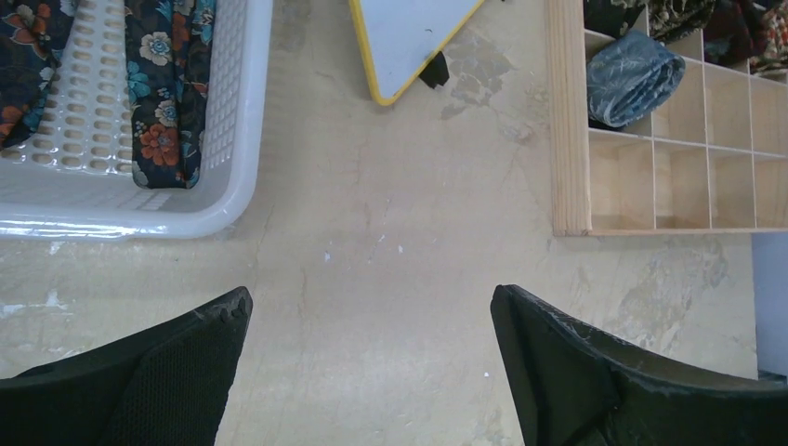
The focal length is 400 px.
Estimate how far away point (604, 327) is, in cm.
49.2
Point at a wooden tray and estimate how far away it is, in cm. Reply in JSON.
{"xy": [679, 176], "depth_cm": 53.4}
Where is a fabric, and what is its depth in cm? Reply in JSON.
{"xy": [636, 70], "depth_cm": 41.4}
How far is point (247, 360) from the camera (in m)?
0.323
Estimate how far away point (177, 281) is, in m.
0.304
